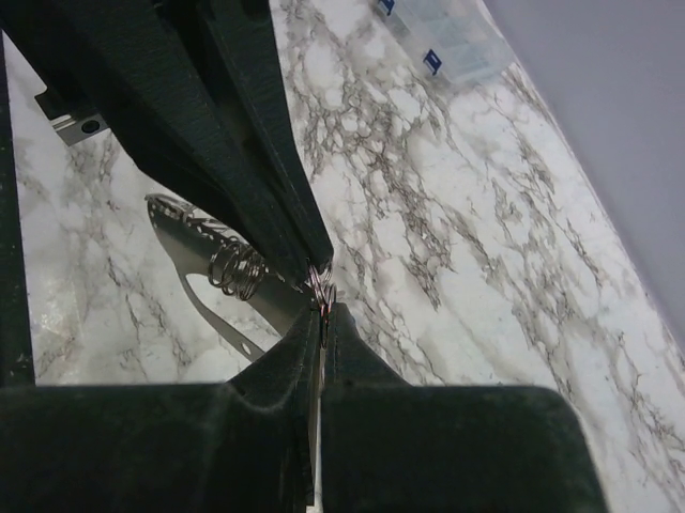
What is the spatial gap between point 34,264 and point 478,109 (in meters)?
0.579

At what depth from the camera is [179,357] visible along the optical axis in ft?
1.221

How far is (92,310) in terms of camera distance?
36.6 centimetres

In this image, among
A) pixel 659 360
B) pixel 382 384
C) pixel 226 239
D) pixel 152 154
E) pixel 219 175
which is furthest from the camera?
pixel 659 360

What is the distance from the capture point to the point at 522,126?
630 mm

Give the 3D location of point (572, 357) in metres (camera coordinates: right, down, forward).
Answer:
(0.268, 0.116, 0.492)

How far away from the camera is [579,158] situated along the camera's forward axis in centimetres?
64.0

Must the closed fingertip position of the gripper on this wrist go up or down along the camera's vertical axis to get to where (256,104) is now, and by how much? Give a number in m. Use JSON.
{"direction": "up", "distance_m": 0.063}

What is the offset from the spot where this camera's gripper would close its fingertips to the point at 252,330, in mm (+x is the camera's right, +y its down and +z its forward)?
(-83, 48, 250)

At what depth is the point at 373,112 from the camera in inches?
21.71

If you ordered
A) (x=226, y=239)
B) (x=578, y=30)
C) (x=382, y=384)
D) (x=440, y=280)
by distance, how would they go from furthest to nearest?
(x=578, y=30), (x=440, y=280), (x=226, y=239), (x=382, y=384)

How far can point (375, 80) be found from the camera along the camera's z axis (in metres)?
0.576

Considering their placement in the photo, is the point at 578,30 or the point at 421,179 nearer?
the point at 421,179

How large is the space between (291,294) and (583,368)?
1.525 ft

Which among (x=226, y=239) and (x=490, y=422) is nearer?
(x=490, y=422)

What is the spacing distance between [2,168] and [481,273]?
0.510 metres

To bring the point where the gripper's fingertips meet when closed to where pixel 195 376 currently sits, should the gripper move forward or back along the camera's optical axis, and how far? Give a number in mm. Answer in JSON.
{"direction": "forward", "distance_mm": 220}

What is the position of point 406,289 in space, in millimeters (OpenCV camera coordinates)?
(67, 33, 464)

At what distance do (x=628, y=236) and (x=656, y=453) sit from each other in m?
0.287

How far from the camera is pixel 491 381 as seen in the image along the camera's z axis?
0.451 metres

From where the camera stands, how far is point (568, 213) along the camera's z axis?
0.586 meters

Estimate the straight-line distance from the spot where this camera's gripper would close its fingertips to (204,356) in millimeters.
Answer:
269

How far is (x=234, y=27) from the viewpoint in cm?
10.7

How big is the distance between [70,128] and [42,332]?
0.285 m

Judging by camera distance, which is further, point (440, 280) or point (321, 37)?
point (321, 37)

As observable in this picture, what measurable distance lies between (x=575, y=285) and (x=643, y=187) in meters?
0.175

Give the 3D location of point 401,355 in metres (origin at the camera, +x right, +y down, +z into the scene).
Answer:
(0.058, 0.099, 0.432)
